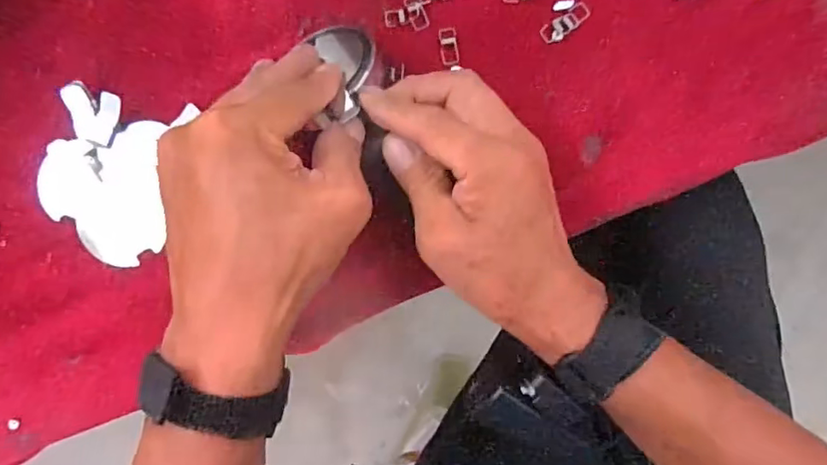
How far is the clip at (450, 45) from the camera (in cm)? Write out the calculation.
Opposite edges: (447, 27), (451, 67)
Physical size ≈ 2.5 cm
Size in the image = √((451 − 447)² + (67 − 27)²) = 40 px
Focal length ≈ 550 px
Distance from the camera = focal length × physical size ÷ size in the image = 550 × 2.5 ÷ 40 = 34.4 cm
